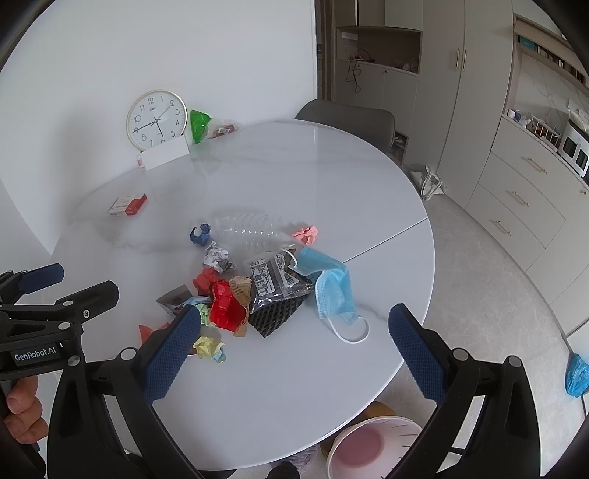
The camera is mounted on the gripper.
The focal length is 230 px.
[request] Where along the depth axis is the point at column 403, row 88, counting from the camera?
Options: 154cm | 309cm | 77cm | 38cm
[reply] 154cm
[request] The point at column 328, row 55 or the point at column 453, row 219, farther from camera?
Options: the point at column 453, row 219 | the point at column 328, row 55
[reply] the point at column 328, row 55
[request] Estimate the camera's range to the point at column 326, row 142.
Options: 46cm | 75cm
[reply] 75cm
